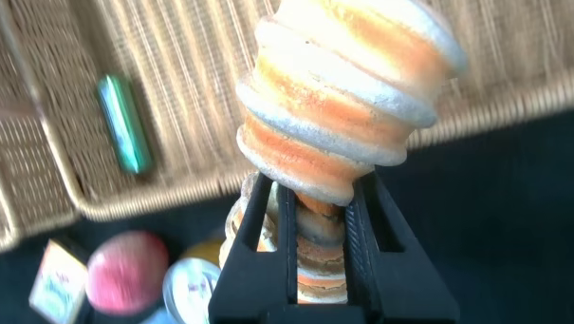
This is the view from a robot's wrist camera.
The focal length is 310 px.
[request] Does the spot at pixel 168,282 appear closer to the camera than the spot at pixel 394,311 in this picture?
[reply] No.
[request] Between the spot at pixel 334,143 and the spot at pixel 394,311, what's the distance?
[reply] 4.4cm.
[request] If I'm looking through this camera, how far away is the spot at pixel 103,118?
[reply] 28.0cm.
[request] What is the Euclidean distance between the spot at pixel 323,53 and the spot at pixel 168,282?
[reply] 19.5cm.
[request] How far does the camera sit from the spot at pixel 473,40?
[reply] 20.8cm.
